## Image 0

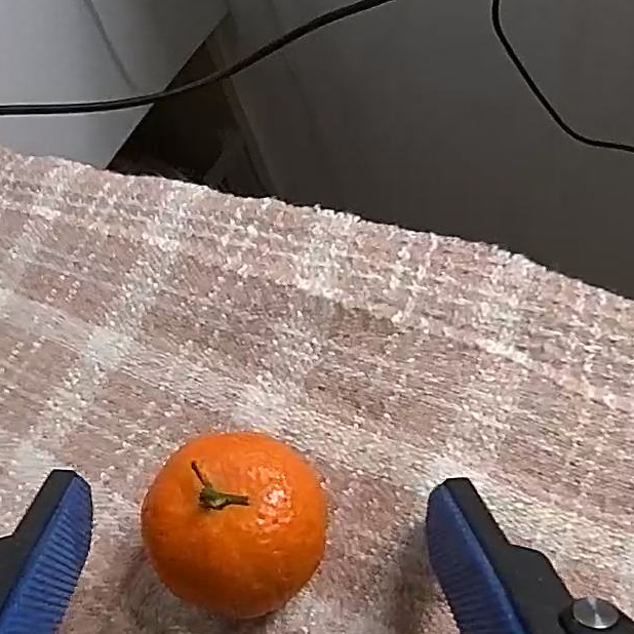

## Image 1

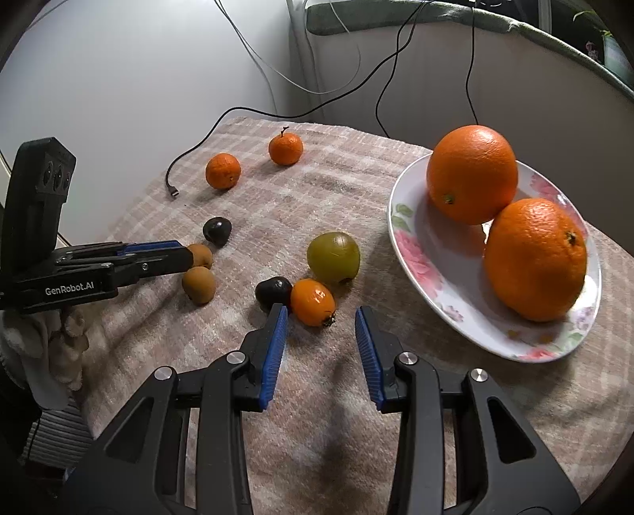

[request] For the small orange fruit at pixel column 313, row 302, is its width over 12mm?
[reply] yes
